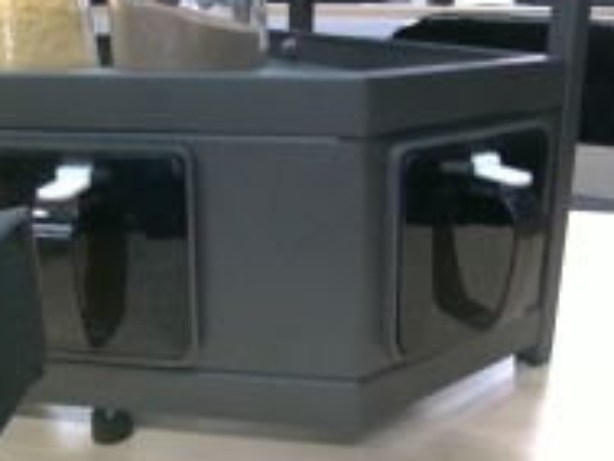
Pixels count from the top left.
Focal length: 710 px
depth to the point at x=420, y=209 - 223 mm
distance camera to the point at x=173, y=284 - 228 mm
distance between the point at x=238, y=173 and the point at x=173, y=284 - 42 mm
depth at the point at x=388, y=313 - 229 mm
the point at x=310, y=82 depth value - 206 mm
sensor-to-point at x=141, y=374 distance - 248 mm
